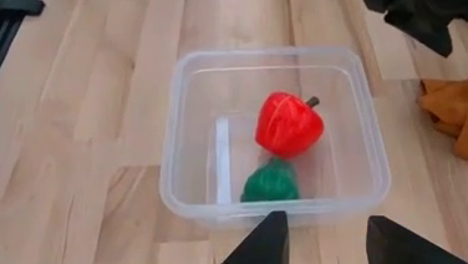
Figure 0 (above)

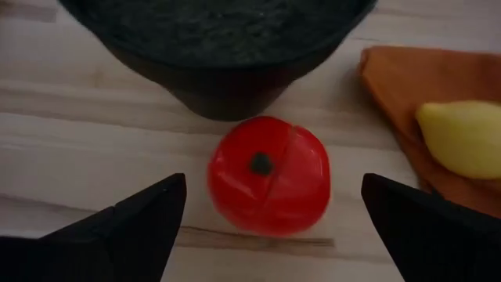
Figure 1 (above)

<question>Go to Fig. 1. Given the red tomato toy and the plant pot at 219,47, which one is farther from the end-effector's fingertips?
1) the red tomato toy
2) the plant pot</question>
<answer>2</answer>
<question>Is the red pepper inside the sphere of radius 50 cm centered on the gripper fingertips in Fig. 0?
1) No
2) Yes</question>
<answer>2</answer>
